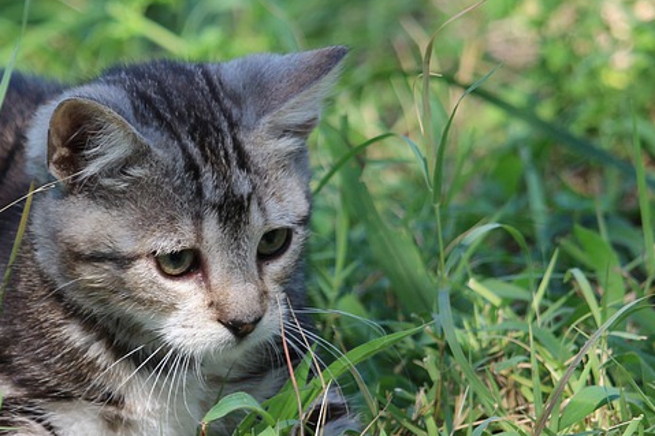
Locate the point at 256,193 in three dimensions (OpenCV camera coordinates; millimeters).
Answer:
(-167, -57, 2700)

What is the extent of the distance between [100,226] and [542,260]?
4.56 ft

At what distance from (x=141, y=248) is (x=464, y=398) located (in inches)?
33.2

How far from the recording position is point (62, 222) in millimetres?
2656

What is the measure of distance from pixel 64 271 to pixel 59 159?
0.94 feet

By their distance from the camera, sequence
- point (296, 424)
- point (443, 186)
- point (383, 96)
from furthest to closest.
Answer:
point (383, 96) → point (443, 186) → point (296, 424)

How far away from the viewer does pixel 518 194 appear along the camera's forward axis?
3844 mm

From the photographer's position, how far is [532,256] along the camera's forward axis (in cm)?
354

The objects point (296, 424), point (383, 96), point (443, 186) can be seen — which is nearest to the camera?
point (296, 424)

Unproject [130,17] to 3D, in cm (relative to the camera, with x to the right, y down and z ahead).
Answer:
(-77, -78, 450)

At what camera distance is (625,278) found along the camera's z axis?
3.24 meters

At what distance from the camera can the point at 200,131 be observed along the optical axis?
2710 mm

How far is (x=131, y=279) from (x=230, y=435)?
0.49 m

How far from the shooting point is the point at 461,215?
360cm

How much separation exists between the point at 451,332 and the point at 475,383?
0.13 m

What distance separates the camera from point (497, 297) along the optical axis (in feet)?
10.1

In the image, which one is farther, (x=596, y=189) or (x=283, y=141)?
(x=596, y=189)

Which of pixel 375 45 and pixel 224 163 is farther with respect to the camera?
pixel 375 45

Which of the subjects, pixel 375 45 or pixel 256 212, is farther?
pixel 375 45

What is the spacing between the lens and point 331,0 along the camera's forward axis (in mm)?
5126

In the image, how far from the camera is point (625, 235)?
11.2 feet

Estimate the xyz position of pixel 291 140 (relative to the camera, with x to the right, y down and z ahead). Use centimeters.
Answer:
(-9, -19, 283)

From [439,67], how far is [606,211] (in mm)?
1217
